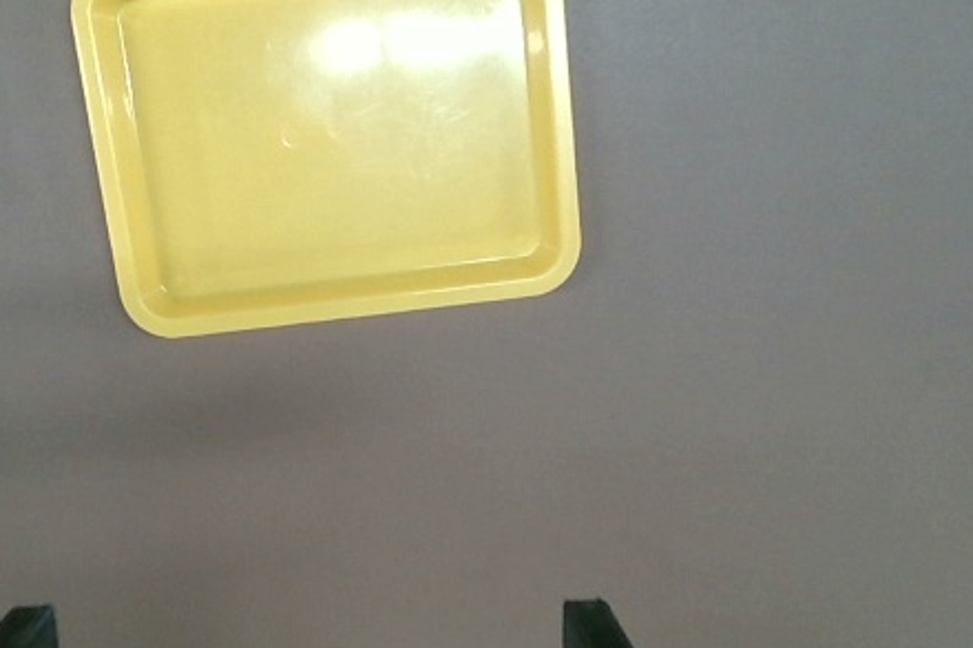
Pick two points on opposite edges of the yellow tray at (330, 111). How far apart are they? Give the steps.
Actual span ≈ 33.5 cm
Edge pixels: (95, 152), (569, 95)
Apparent span = √((569 − 95)² + (152 − 95)²) = 477 px
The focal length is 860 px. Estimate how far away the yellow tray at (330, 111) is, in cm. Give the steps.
Distance = focal length × actual span ÷ apparent span = 860 × 33.5 ÷ 477 = 60.4 cm
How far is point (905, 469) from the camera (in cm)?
66.5
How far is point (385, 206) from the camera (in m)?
0.631
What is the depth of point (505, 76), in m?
0.610
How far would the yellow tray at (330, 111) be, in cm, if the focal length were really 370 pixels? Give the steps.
Distance = focal length × actual span ÷ apparent span = 370 × 33.5 ÷ 477 = 26.0 cm
